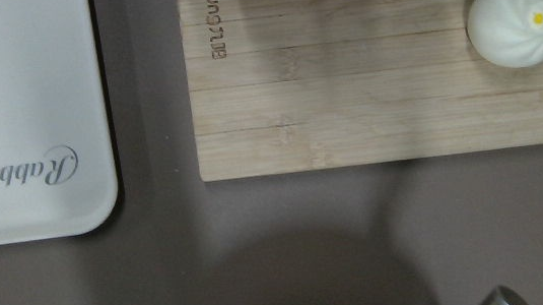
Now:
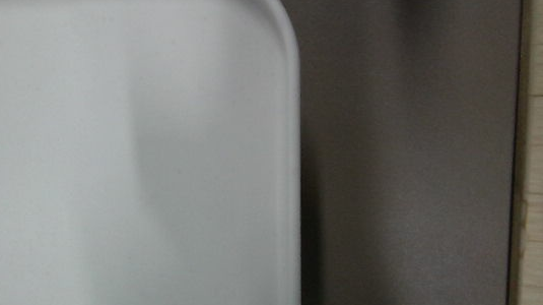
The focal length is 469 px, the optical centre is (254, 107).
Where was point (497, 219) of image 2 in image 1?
[173, 23]
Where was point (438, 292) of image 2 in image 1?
[144, 85]
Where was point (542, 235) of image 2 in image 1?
[191, 20]
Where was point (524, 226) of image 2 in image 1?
[179, 16]
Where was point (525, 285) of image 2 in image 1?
[187, 58]
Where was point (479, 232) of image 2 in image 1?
[163, 35]
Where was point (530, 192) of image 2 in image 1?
out of view
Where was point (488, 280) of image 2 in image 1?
[175, 69]
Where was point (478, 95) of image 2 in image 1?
out of view
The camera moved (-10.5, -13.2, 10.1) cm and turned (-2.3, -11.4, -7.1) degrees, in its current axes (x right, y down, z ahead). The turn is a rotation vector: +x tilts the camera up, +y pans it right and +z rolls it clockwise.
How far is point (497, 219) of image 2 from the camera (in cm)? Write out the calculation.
Same point in image 1: (173, 23)
Lens distortion: small
Corrected for the turn = (173, 23) rotated by (2.3, 11.4, 7.1) degrees = (279, 1)
Shift in x = 279 − 497 = -218 px
Pixels from centre = 279 − 254 = 25 px
Depth = (focal length × move right − pixels from centre × move ahead) ÷ shift = (469 × (-10.5) − 25 × 10.1) ÷ (-218) = (-4924.5 − 252.5) ÷ (-218) = -5177 ÷ (-218) = 23.7 cm
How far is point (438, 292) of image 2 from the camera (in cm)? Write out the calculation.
Same point in image 1: (144, 85)
Lens distortion: small
Corrected for the turn = (144, 85) rotated by (2.3, 11.4, 7.1) degrees = (243, 59)
Shift in y = 59 − 292 = -233 px
Pixels from centre = 59 − 107 = -48 px
Depth = (focal length × move down − pixels from centre × move ahead) ÷ shift = (469 × (-13.2) − (-48) × 10.1) ÷ (-233) = (-6190.8 − (-484.8)) ÷ (-233) = -5706 ÷ (-233) = 24.5 cm
